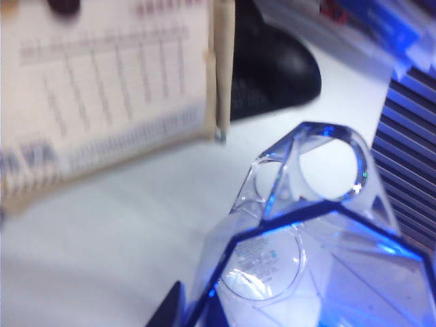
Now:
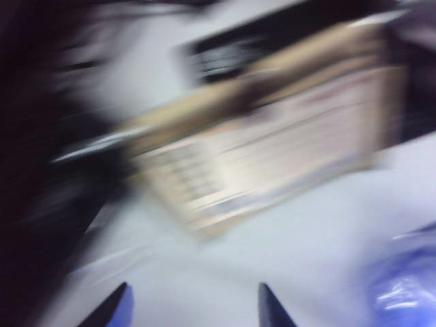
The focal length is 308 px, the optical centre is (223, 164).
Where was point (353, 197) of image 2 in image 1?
[200, 167]
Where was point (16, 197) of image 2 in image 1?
out of view
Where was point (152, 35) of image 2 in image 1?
out of view
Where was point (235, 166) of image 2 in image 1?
[39, 87]
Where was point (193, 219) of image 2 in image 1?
out of view
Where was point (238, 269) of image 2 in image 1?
[49, 250]
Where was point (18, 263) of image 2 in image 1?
out of view
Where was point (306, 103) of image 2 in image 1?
[134, 12]
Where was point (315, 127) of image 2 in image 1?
[149, 53]
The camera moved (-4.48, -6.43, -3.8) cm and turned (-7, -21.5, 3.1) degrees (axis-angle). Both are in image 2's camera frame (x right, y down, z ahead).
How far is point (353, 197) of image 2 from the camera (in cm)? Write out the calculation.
Match in image 1: (200, 167)
Lens distortion: small
Corrected for the turn = (200, 167) rotated by (7, 21.5, -3.1) degrees = (318, 126)
Shift in y = 126 - 197 = -71 px
Pixels from centre = 126 - 164 = -38 px
Depth = (focal length * move down - pixels from centre * move ahead) / shift = (308 * (-6.43) - (-38) * (-3.8)) / (-71) = (-1980.44 - 144.4) / (-71) = -2124.84 / (-71) = 29.9 cm
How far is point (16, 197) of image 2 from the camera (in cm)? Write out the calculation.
Match in image 1: out of view, so can't triangulate
Estimated depth ≈ 30.4 cm
